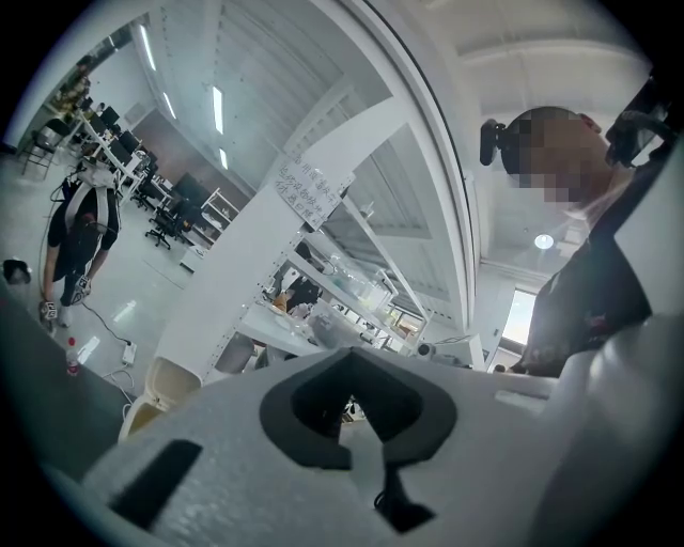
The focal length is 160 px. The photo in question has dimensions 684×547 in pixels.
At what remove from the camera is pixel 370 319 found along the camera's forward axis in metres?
1.209

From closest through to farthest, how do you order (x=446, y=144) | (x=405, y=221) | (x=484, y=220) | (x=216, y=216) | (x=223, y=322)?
(x=223, y=322) → (x=446, y=144) → (x=405, y=221) → (x=484, y=220) → (x=216, y=216)

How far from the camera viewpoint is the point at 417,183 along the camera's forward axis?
131.1cm

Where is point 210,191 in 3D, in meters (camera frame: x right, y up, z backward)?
(-4.015, 2.412, -3.670)

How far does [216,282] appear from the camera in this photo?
50.4 centimetres

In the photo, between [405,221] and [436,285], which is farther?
[436,285]

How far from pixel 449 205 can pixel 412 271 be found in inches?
86.80

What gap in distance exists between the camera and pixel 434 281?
3264 mm

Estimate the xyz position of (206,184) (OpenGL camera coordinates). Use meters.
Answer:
(-4.094, 2.625, -3.551)

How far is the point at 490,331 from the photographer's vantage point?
131.28 inches

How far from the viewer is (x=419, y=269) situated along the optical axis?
3237mm

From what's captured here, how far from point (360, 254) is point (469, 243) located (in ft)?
5.436

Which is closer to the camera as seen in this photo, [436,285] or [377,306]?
[377,306]

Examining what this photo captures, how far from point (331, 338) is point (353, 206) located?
3.280 feet

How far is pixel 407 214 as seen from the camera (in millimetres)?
2088

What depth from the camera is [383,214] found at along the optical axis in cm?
240.6

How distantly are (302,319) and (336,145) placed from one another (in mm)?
1248

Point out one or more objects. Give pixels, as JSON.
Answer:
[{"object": "bin", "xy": [161, 387]}]
